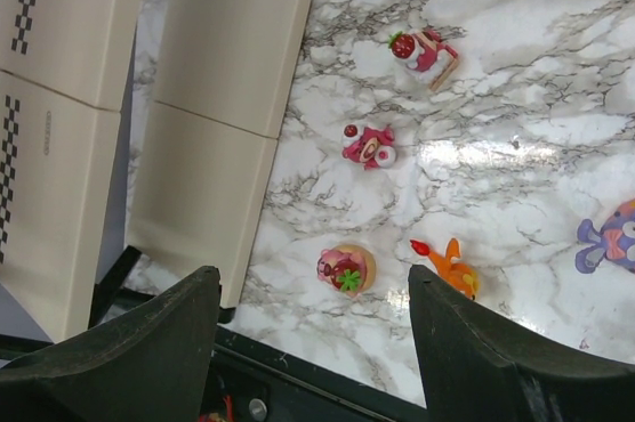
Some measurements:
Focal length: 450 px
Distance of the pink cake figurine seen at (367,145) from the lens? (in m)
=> 0.442 metres.
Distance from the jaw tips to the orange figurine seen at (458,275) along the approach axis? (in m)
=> 0.137 metres.
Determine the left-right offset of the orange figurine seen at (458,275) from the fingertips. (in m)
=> 0.122 metres right.
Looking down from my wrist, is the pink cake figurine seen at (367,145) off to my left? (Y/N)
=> N.
